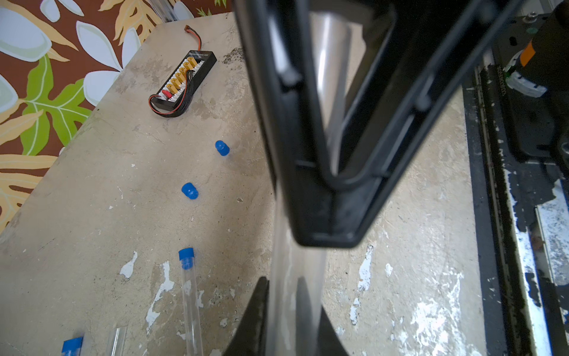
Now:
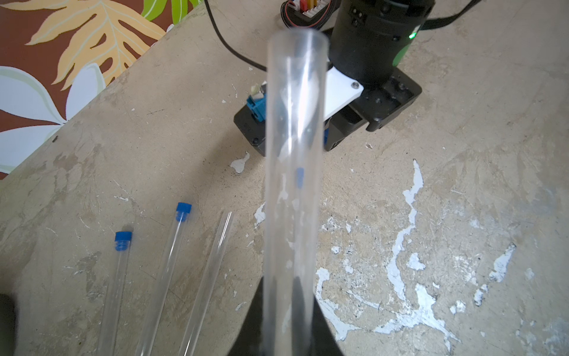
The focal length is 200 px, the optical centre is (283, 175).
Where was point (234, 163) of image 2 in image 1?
[123, 269]
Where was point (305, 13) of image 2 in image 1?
[170, 99]
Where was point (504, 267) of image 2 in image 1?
[368, 272]
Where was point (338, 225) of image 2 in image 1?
[223, 294]
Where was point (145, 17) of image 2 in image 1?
[28, 154]
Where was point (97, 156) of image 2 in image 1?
out of view
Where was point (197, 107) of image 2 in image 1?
[86, 223]
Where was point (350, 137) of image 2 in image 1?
[223, 197]
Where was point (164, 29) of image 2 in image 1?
[56, 155]
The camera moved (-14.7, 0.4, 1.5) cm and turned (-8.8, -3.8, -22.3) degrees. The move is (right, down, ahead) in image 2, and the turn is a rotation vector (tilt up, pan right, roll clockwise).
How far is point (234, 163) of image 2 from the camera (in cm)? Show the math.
Same point in image 1: (123, 269)
Lens distortion: small, but non-square pixels can throw off triangulation
Depth by eye ≈ 27.2 cm
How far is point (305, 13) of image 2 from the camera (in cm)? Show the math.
Same point in image 1: (170, 99)
Lens distortion: small, but non-square pixels can throw off triangulation
Depth by eye ≈ 33.8 cm
